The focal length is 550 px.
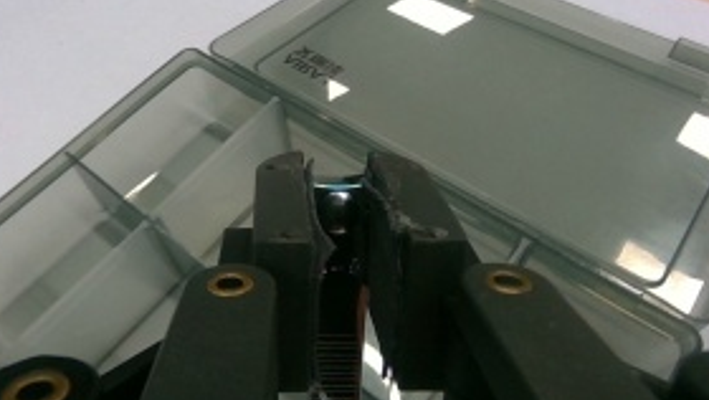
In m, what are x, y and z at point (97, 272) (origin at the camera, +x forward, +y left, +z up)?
(0.160, 0.079, -0.022)

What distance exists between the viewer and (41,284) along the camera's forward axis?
19.5cm

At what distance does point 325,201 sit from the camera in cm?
10.6

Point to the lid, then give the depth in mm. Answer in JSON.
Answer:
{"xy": [517, 125], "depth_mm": 237}

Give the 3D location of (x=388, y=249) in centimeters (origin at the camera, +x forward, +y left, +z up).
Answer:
(8.9, -0.5, -0.8)

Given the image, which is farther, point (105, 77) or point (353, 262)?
point (105, 77)

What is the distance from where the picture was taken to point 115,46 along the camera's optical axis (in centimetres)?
26.7

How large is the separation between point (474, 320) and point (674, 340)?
113mm

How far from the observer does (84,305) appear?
0.16 metres

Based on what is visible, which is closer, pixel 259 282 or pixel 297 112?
pixel 259 282

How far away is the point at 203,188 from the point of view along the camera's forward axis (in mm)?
184

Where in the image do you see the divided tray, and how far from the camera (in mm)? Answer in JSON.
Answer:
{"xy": [100, 224], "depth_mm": 208}

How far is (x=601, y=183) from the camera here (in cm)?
22.0

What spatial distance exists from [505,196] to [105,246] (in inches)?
6.12

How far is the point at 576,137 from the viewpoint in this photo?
0.23m

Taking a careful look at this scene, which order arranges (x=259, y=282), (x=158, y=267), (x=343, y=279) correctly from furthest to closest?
(x=158, y=267), (x=343, y=279), (x=259, y=282)

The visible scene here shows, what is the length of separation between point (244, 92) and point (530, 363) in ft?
0.55

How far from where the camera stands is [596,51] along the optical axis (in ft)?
0.84

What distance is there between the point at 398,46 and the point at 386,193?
7.02 inches
